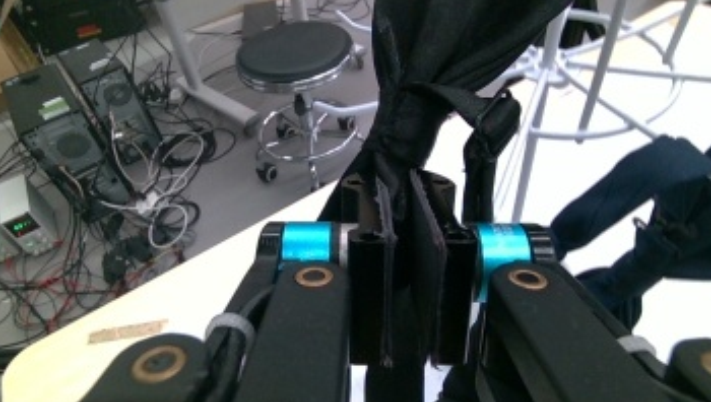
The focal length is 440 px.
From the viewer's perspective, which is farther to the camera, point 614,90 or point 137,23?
point 137,23

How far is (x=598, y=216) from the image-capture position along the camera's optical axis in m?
0.155

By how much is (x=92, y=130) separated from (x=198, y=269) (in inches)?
42.06

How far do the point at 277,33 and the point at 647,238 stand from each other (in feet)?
3.868

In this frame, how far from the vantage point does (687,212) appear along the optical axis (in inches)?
6.65

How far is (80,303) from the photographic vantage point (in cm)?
118.3

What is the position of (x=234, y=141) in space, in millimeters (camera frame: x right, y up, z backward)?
(-443, 221, -1607)

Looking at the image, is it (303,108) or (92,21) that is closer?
(303,108)

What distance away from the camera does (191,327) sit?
0.366 meters

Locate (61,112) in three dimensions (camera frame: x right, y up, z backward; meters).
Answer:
(-0.793, 0.239, -1.168)

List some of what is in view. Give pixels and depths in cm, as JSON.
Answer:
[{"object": "black cloth", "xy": [460, 25], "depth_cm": 9.7}, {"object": "blue cloth", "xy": [671, 208], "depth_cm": 17.1}]

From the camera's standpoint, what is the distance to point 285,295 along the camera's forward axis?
0.066 m

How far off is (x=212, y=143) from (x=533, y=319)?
5.404 feet

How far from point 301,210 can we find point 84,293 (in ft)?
3.433

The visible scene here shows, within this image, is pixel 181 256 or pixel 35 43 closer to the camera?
pixel 181 256

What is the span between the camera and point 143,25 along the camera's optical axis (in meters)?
2.402

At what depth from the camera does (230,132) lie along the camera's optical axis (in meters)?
1.640

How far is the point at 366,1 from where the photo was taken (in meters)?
2.336
